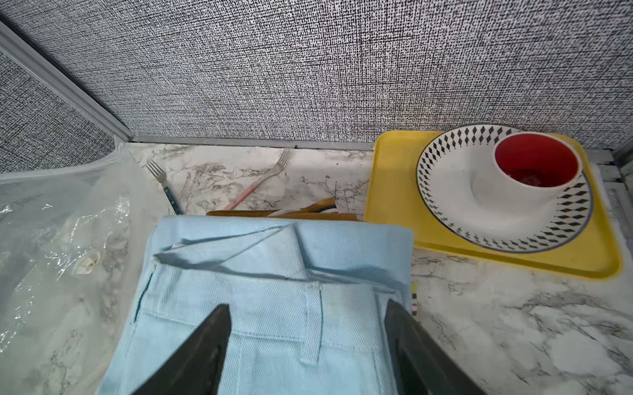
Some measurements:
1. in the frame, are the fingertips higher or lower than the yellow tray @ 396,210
Lower
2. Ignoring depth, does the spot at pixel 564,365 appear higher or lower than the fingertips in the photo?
Lower
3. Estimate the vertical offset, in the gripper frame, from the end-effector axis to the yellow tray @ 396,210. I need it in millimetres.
Down 109mm
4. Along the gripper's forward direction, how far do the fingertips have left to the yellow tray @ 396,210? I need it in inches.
10.5in
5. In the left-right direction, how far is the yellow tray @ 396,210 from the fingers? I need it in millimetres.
Right 149mm
